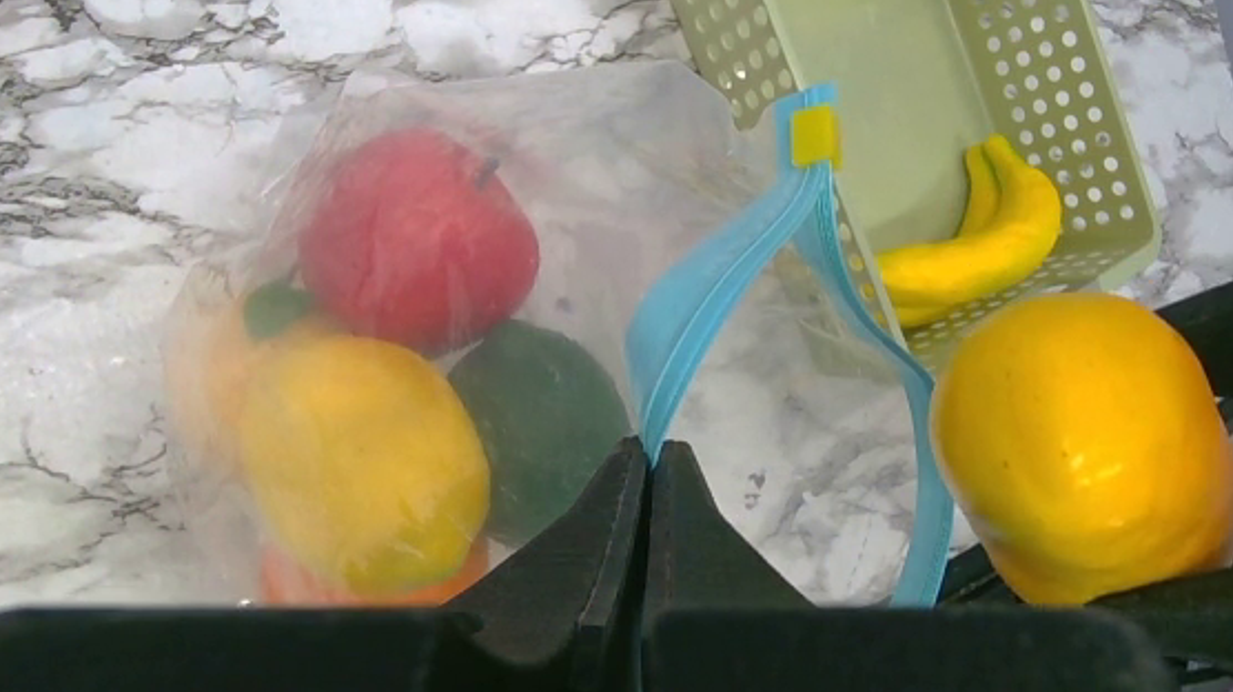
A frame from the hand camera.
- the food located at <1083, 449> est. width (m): 0.05
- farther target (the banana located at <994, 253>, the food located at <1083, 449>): banana
